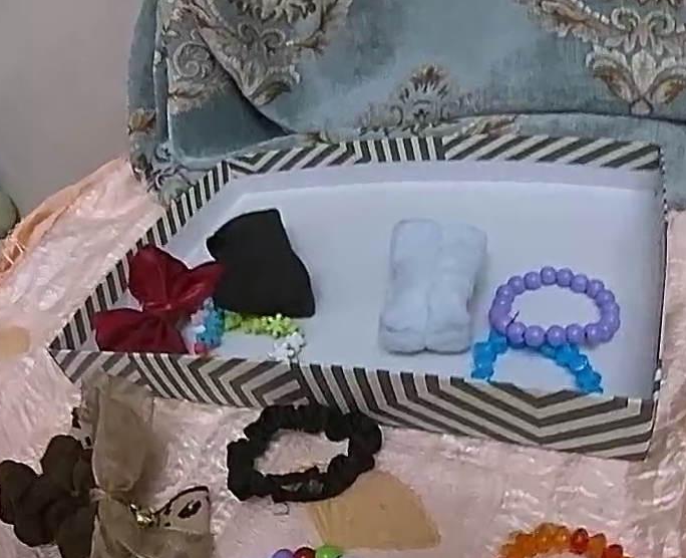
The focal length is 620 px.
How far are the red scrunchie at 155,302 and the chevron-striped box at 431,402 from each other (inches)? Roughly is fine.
8
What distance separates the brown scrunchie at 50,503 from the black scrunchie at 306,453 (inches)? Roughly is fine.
5
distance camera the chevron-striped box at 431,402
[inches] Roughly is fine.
9
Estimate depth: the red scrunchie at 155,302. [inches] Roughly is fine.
14
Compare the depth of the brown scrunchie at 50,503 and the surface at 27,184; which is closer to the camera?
brown scrunchie at 50,503
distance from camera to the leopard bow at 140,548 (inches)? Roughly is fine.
9
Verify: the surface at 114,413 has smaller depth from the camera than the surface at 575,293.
yes
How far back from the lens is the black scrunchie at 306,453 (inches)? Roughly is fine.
10
